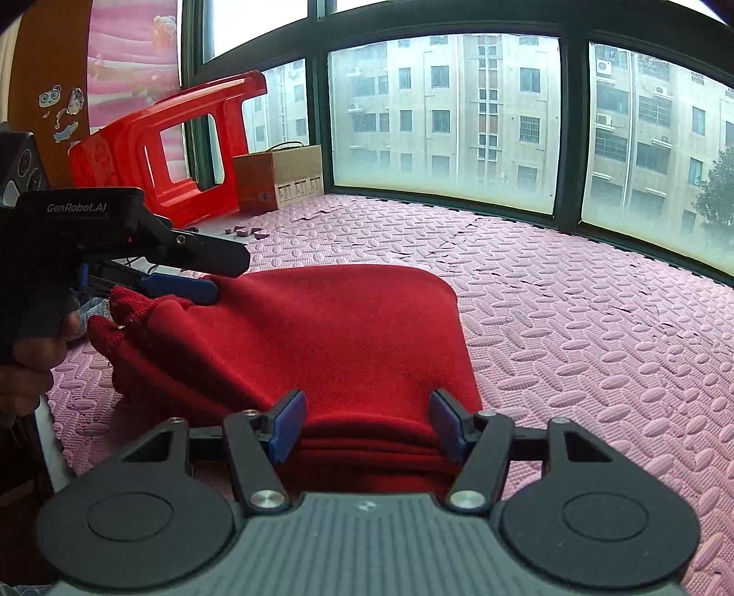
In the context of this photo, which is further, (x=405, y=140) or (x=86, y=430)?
(x=405, y=140)

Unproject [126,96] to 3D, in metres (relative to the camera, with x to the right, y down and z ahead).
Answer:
(-0.813, -0.747, 0.753)

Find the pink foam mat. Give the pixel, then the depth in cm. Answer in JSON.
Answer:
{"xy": [574, 321], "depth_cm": 28.4}

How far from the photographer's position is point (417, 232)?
51.3 centimetres

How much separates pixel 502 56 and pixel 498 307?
55.3cm

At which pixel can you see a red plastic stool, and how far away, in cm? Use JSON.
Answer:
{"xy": [156, 147], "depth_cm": 81.5}

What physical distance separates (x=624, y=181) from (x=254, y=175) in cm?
78.6

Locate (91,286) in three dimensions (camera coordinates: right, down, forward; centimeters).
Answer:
(-18.0, -2.0, 16.9)

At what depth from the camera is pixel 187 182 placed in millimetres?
990

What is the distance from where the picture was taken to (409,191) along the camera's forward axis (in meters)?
0.761

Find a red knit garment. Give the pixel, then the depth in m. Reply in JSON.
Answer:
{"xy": [330, 339], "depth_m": 0.170}

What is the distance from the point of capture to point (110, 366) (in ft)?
0.775

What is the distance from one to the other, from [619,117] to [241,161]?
819 mm

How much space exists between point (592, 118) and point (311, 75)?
659 mm

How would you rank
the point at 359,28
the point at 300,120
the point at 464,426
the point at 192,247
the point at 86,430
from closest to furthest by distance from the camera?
the point at 464,426, the point at 192,247, the point at 86,430, the point at 359,28, the point at 300,120

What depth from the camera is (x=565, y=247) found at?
1.531ft

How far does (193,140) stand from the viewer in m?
1.055

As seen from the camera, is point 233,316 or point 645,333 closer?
point 233,316

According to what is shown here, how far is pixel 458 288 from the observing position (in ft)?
1.140

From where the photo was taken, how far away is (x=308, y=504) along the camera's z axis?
0.055 meters

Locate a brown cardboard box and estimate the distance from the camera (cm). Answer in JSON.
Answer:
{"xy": [280, 179], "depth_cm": 70.1}
